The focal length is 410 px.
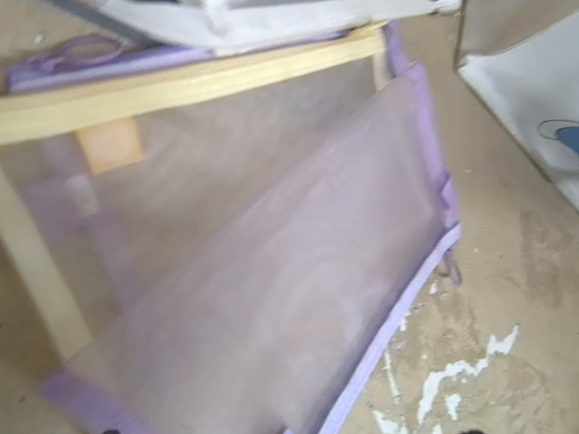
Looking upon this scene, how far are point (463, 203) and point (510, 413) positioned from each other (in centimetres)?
14.7

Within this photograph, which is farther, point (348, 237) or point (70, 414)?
point (348, 237)

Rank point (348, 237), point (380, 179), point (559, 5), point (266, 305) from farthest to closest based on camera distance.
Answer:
point (559, 5), point (380, 179), point (348, 237), point (266, 305)

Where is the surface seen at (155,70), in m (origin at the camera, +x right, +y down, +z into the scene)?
(-0.055, -0.056, 0.171)

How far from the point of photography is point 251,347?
0.18m

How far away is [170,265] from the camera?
17.0 cm

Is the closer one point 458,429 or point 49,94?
point 49,94

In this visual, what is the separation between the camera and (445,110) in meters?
0.32

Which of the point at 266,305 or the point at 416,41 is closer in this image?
the point at 266,305

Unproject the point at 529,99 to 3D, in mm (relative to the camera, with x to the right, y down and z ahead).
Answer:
(206, -94, 355)

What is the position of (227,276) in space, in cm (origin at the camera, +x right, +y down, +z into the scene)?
(-2.7, 2.5, 18.4)

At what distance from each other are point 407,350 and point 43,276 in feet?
0.63

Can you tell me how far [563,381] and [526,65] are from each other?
253 mm

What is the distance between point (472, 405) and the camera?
273mm

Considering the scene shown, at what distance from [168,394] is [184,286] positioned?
3.9 cm

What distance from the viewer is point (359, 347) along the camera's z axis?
22.3cm

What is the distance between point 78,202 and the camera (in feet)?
0.50

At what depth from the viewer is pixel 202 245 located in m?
0.18

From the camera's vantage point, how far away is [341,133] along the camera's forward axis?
9.62 inches

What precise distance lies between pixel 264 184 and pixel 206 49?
0.06 metres

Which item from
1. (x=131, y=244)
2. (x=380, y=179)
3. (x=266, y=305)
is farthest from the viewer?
(x=380, y=179)

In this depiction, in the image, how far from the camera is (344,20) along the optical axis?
0.734ft

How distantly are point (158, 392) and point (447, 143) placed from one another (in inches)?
10.20
